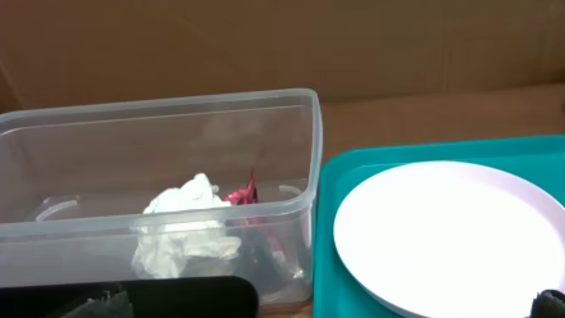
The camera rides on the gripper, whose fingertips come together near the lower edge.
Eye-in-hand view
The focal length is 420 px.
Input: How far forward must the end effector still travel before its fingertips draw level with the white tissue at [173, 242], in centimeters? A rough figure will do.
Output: 13
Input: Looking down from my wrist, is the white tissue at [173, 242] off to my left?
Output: Yep.
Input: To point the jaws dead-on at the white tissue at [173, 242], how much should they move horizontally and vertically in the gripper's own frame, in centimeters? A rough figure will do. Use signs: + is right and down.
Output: [-10, 9]
